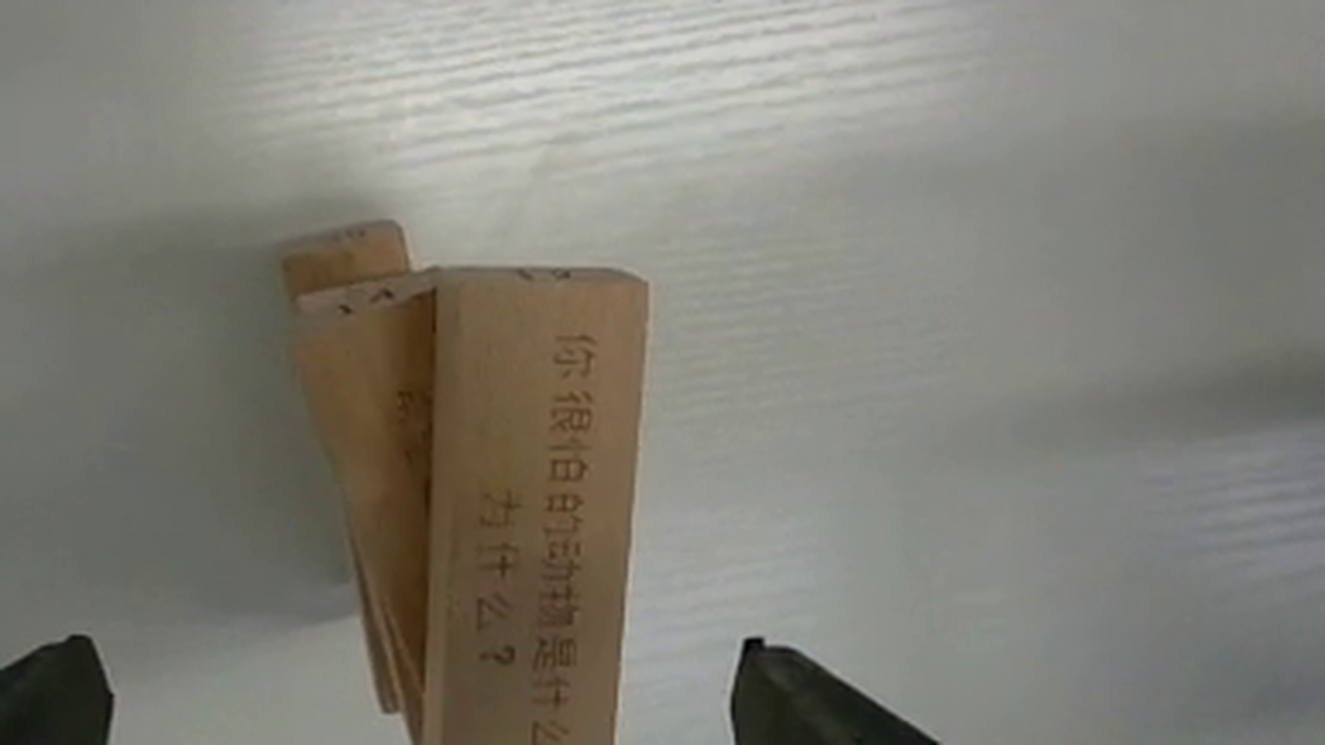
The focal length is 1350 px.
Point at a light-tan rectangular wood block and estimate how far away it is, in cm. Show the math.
Location: (540, 348)
Opposite edges: (429, 541), (628, 547)
Size in the image = √((628 − 429)² + (547 − 541)²) = 199 px
True size ≈ 2.5 cm
Depth = focal length × true size / size in the image = 1350 × 2.5 / 199 = 17.0 cm
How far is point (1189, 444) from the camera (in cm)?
32.4
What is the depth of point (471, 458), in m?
0.166
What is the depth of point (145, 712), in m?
0.294
